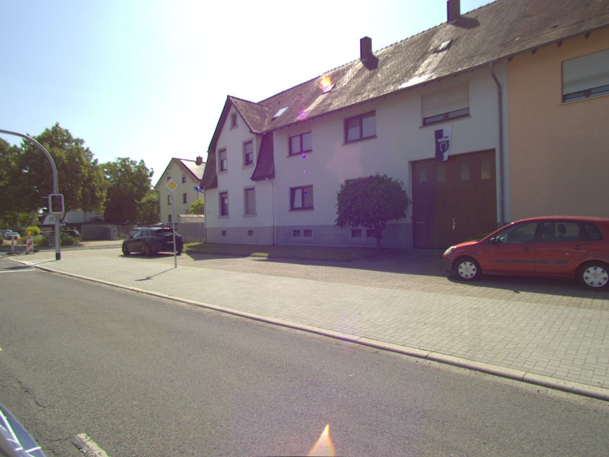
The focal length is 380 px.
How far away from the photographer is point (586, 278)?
7.38 m

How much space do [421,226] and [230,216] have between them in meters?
14.5

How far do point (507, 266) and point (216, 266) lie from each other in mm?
10690

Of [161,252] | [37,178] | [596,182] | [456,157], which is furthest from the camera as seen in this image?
[37,178]

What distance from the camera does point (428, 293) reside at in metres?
8.31

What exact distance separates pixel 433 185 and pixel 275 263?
23.7 ft

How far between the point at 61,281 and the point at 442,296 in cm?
1189

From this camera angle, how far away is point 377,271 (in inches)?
468

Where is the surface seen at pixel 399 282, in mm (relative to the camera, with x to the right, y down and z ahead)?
(2451, 1356, 9809)

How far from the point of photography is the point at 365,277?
10794 millimetres

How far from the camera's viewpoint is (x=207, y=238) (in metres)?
28.7

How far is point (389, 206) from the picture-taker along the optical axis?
1417 centimetres

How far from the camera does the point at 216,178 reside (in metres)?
27.6

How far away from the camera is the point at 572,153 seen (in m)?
11.8

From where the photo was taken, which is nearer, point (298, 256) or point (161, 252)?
point (298, 256)

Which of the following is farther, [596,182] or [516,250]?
[596,182]

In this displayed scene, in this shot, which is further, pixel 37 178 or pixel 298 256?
pixel 37 178

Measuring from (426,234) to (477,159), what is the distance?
3516mm

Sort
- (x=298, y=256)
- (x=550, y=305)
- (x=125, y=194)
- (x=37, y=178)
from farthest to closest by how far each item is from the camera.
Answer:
(x=125, y=194) → (x=37, y=178) → (x=298, y=256) → (x=550, y=305)

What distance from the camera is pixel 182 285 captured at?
10.6 m

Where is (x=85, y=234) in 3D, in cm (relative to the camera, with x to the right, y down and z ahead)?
(-3405, 86, 5891)

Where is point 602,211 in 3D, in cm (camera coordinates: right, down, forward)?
(889, -49, 1135)

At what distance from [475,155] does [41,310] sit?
14235 millimetres
